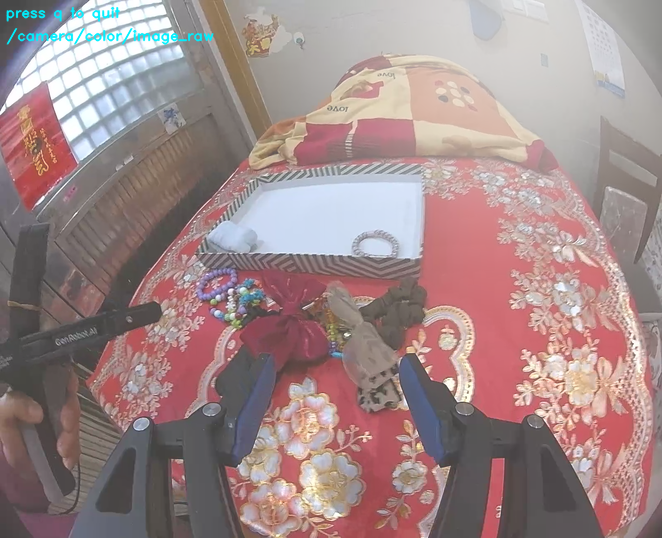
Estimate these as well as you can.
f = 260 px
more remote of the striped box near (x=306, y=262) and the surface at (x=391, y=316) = striped box near (x=306, y=262)
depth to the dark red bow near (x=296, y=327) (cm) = 22.9
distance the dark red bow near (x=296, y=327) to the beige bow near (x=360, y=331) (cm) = 5.8
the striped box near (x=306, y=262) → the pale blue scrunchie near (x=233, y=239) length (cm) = 13.4
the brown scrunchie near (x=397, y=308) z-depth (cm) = 23.6
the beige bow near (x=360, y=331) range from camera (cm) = 21.8
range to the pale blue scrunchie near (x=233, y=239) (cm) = 34.8
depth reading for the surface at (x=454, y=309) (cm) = 24.2
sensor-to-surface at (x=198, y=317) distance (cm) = 32.2
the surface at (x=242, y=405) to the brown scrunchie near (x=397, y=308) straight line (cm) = 18.4
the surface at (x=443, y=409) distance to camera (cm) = 7.5
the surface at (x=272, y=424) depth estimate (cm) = 21.5
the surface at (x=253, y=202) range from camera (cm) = 46.7
